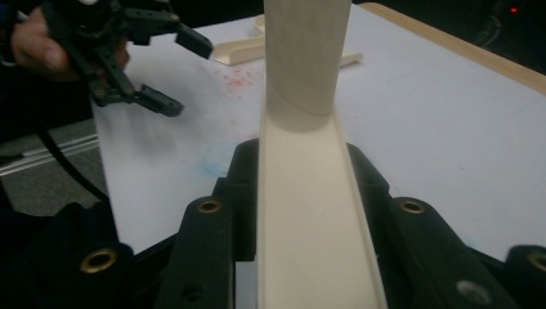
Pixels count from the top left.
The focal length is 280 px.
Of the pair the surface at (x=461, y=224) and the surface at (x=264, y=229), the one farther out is the surface at (x=461, y=224).
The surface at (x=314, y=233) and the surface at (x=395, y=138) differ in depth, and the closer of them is the surface at (x=314, y=233).
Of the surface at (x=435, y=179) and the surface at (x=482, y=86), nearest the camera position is the surface at (x=435, y=179).
